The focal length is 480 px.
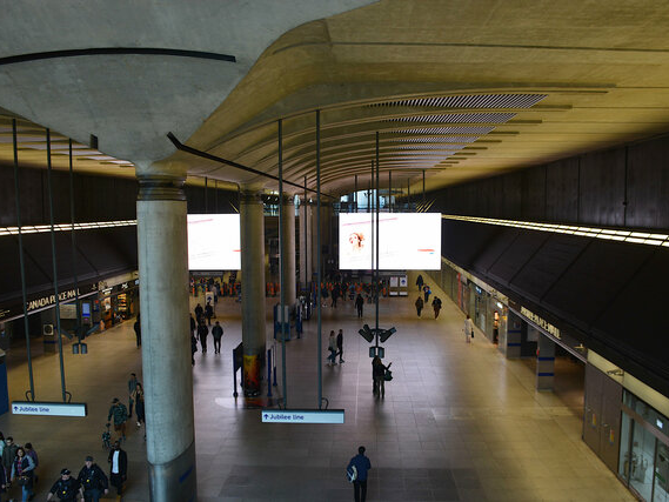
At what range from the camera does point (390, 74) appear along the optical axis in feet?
20.6

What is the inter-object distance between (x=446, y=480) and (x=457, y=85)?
21.9ft

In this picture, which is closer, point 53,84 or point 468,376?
point 53,84

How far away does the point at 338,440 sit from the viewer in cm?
1008

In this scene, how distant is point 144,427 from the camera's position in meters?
10.9

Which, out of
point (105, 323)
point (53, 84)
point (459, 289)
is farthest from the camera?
point (459, 289)

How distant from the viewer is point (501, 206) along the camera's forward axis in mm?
18801

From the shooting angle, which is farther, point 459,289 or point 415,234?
point 459,289

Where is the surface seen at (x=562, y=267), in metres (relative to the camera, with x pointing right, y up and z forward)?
(5.46, -0.39, 11.29)

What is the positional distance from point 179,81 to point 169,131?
2.66 feet

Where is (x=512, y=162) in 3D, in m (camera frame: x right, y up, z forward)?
(5.64, 2.80, 15.00)

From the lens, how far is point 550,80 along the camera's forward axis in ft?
20.9

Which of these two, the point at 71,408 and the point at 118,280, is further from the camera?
the point at 118,280

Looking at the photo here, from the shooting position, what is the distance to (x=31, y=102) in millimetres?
5593

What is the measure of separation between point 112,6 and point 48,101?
5.99ft

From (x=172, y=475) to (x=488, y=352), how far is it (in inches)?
480

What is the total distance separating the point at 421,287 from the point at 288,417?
943 inches

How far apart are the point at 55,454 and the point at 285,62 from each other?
9012 millimetres

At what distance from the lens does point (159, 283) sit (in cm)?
703

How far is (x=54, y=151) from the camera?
11.7m

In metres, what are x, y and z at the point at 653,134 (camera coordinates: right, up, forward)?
(6.18, 2.26, 9.12)

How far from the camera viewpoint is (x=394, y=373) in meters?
14.3

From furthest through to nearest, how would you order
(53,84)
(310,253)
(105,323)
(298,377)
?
(310,253) → (105,323) → (298,377) → (53,84)
